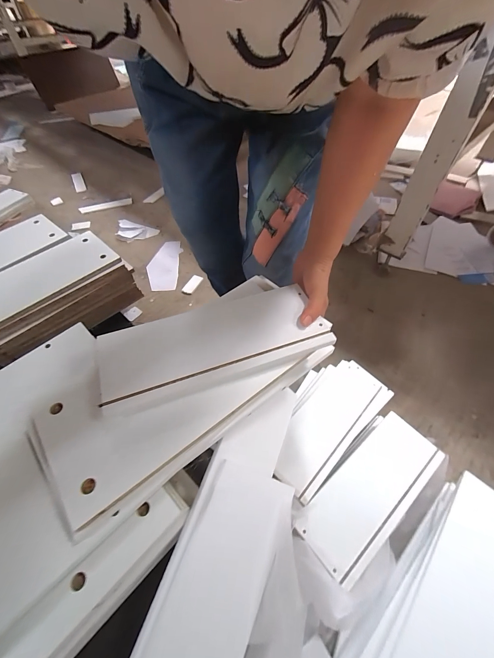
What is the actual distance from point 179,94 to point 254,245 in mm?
239

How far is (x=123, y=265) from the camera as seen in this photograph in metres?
0.675

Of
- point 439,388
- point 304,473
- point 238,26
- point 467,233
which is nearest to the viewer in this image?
point 238,26

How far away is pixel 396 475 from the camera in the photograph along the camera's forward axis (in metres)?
0.513

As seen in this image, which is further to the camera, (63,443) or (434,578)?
(434,578)

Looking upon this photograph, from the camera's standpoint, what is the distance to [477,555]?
507 millimetres

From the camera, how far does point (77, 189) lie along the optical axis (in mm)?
1461

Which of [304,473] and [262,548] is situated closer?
[262,548]

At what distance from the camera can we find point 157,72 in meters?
0.377

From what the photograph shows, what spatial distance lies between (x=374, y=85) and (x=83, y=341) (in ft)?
1.592

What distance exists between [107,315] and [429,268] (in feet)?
3.723

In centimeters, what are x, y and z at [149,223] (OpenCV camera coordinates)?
(-44.8, -48.4, 126.1)

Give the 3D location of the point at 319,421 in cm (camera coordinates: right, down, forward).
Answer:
(15.1, 19.3, 57.4)

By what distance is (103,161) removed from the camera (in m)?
1.698

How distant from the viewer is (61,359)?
1.405ft

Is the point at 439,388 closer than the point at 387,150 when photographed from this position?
No

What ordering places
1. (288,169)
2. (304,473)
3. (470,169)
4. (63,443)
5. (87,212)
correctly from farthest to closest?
(470,169)
(87,212)
(304,473)
(288,169)
(63,443)

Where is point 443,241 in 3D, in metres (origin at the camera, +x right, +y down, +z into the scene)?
(0.805, -0.359, 1.129)

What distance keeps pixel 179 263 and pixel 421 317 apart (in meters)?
0.886

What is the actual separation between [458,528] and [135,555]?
60.5 cm

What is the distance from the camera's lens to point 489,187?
134.7 cm

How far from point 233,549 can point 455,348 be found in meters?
0.815

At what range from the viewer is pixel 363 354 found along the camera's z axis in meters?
0.835
